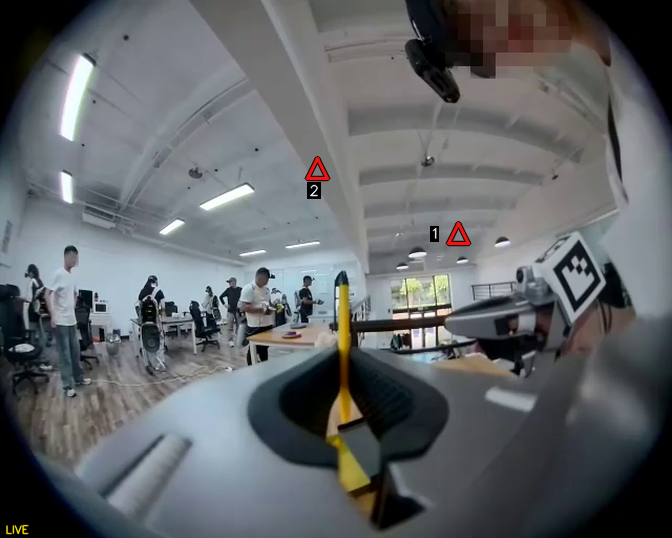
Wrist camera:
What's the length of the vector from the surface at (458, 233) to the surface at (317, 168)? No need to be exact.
Roughly 6.9 meters.
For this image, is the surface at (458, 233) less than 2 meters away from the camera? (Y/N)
N.
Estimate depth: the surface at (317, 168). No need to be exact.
Roughly 1.1 meters.
